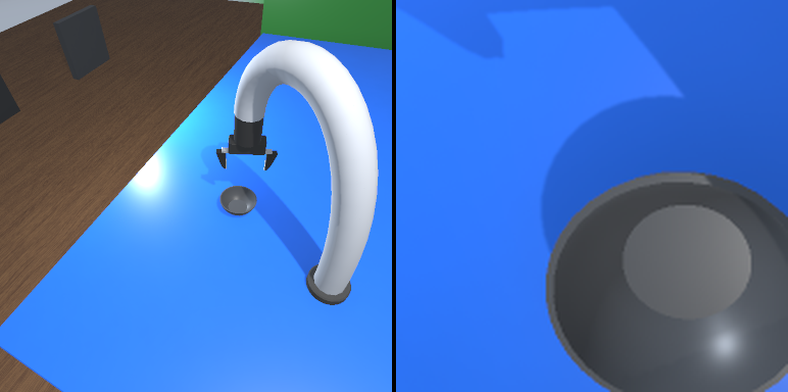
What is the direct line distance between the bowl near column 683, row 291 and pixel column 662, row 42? 9.9 cm
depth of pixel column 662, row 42 21.4 cm
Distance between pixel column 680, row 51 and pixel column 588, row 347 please 11.7 cm
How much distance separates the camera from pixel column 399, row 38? 23.2 cm
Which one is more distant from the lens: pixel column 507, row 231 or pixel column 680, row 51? Pixel column 507, row 231
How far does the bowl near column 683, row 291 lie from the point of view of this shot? 24.4 cm
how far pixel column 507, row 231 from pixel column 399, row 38 9.1 cm
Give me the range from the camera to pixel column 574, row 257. 22.6 cm
